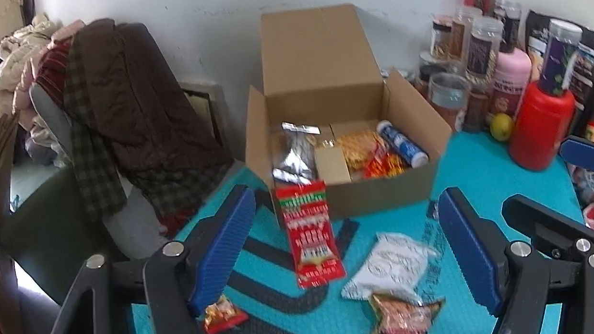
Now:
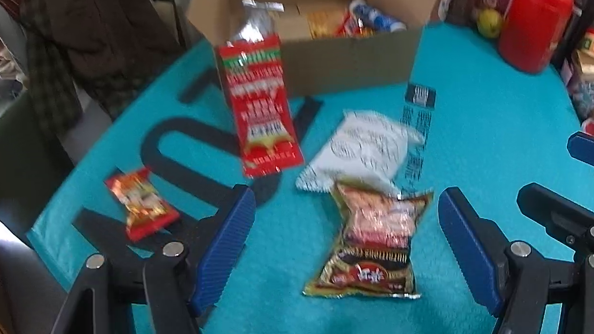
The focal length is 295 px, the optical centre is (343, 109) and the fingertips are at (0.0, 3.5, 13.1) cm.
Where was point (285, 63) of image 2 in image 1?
[329, 200]
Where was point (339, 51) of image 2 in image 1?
[372, 188]
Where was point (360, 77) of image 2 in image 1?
[389, 201]
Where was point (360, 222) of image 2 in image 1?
[391, 323]
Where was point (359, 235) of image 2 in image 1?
[390, 331]
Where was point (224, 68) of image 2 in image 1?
[280, 206]
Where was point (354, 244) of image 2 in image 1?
out of view
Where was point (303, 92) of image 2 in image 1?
[343, 216]
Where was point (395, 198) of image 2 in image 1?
[417, 304]
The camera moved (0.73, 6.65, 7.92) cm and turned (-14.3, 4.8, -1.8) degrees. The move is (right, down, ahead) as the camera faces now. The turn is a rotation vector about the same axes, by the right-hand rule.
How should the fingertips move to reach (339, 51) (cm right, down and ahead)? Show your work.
In image 1: (372, 188)
Lens distortion: small
With the camera's turn undone = (372, 188) rotated by (14.3, -4.8, 1.8) degrees = (345, 113)
Shift in y = 113 - 51 = 62 px
Pixels from centre = 113 - 109 = 4 px
Depth = (focal length * move down - pixels from centre * move ahead) / shift = (295 * 6.65 - 4 * 7.92) / 62 = (1961.75 - 31.68) / 62 = 1930.07 / 62 = 31.1 cm
Right of the camera = (x - centre x) * depth / focal length = (339 - 343) * 31.1 / 295 = -0.4 cm
Down from the camera = (y - centre y) * depth / focal length = (51 - 109) * 31.1 / 295 = -6.1 cm
Offset = (right, down, depth) - fingertips = (-0.4, -6.1, 31.1) - (0.0, 3.5, 13.1) = (-0.4, -9.6, 18.0) cm
Between the fingers? no
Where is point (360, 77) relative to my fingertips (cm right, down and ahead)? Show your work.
In image 1: (389, 201)
Lens distortion: too large to triangulate
Depth: about 34.3 cm
Right of the camera = (x - centre x) * depth / focal length = (360 - 343) * 34.3 / 295 = 2.0 cm
Down from the camera = (y - centre y) * depth / focal length = (77 - 109) * 34.3 / 295 = -3.7 cm
Offset = (right, down, depth) - fingertips = (2.0, -3.7, 34.3) - (0.0, 3.5, 13.1) = (2.0, -7.2, 21.2) cm
Between the fingers? no
